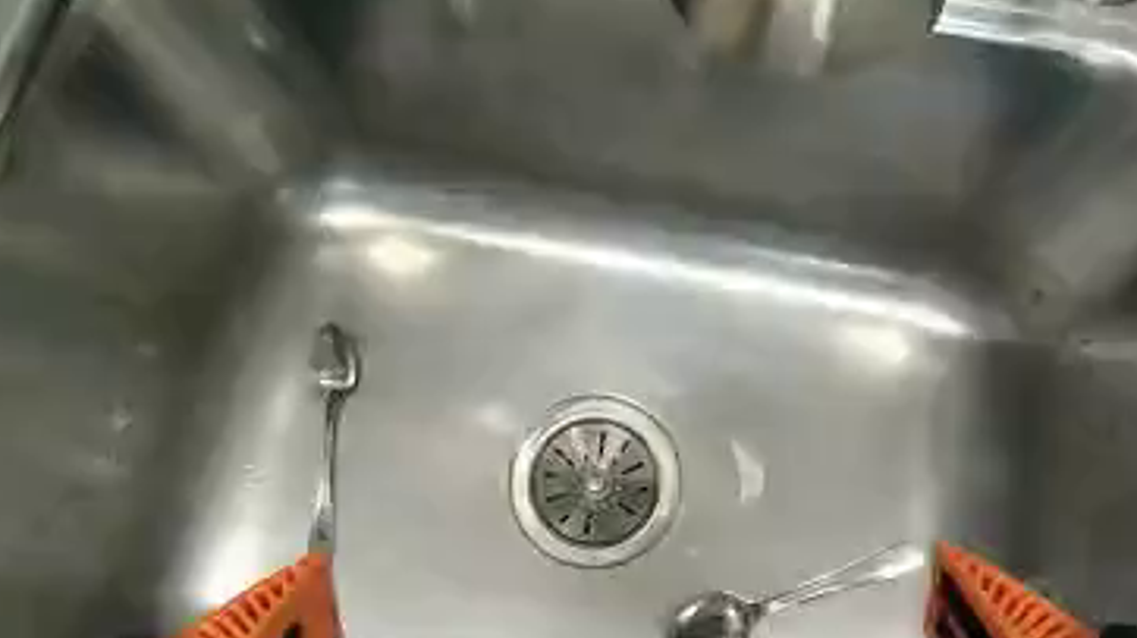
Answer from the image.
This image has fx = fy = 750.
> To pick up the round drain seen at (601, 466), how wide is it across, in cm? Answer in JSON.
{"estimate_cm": 10.9}
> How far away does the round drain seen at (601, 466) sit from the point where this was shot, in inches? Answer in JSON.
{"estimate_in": 19.9}
